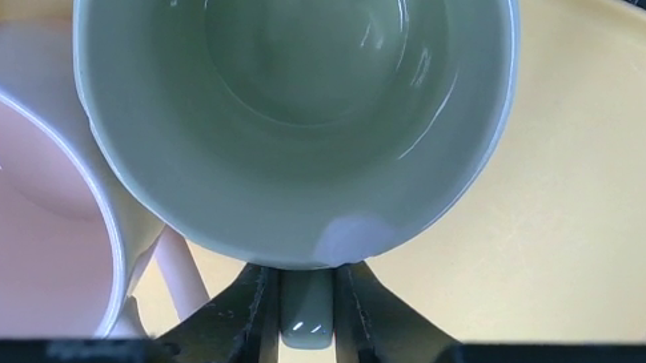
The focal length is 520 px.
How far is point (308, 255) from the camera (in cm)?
11.9
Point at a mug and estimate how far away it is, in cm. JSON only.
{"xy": [297, 28], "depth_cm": 16.1}
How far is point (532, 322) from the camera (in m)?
0.228
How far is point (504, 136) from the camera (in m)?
0.196
